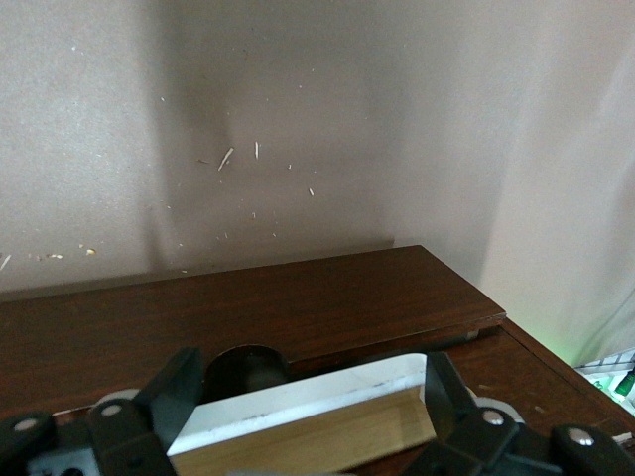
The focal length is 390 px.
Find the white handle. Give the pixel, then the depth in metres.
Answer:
(327,396), 0.144 metres

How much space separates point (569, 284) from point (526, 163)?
185 mm

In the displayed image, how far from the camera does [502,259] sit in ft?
1.263

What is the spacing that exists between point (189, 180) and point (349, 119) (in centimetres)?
11.8

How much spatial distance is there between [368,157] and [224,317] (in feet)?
0.510

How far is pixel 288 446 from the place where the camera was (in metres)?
0.142

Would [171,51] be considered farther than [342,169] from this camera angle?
No

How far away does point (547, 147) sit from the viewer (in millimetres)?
343

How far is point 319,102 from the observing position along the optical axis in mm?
259

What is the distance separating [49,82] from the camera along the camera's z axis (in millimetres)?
204

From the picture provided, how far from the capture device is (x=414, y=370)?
15.7 centimetres

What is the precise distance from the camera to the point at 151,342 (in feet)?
0.662

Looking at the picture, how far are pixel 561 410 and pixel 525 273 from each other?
25.3cm

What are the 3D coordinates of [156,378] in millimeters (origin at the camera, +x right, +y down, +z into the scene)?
(-55, 46, 128)

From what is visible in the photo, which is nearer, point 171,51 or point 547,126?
point 171,51

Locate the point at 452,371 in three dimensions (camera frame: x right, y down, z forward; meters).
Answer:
(0.046, 0.045, 0.133)

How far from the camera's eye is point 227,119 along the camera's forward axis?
0.243 m
